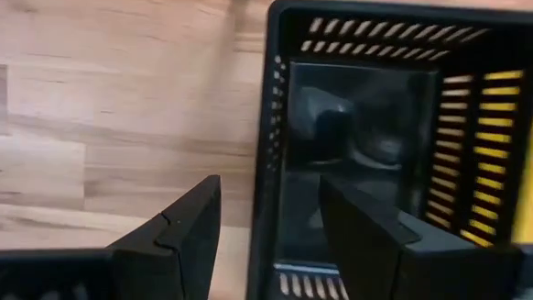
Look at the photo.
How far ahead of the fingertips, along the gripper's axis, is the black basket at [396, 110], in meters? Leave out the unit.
0.071

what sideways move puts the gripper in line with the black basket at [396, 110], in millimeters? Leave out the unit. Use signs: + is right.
+76

